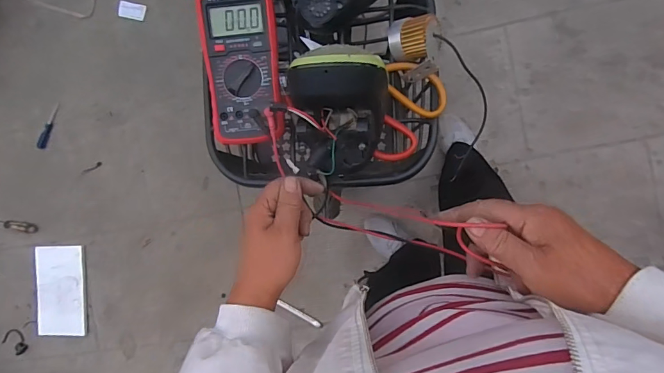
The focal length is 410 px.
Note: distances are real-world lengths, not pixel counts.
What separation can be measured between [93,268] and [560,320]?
1.541 m

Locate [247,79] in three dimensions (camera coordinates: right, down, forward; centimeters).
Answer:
(-10.4, -13.1, 49.5)

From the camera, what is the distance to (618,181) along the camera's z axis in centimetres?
121.5

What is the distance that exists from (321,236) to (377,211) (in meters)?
0.206

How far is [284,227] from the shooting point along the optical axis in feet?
1.227

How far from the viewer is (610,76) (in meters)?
1.189

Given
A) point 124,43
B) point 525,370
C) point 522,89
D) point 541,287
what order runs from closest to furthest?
point 525,370 < point 541,287 < point 522,89 < point 124,43

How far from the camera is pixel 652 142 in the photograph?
1.199 meters

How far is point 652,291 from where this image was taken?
0.929ft

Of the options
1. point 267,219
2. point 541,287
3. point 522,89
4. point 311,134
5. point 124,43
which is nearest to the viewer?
point 541,287

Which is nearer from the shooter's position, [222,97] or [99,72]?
[222,97]

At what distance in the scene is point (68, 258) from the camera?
140.9 centimetres

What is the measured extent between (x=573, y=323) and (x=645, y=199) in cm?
126.0

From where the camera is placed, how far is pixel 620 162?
121.2 centimetres

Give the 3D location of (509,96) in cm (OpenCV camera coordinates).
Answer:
(52.1, -26.6, 122.0)

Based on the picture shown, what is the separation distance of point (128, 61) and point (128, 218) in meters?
0.540

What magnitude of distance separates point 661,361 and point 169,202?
138.3cm

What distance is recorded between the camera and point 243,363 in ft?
1.047

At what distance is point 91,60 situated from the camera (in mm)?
1405

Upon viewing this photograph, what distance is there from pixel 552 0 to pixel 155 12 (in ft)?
4.119

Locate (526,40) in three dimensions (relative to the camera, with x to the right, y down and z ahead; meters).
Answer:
(0.565, -0.426, 1.207)

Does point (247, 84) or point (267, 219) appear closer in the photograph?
point (267, 219)

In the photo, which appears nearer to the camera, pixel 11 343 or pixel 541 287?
pixel 541 287
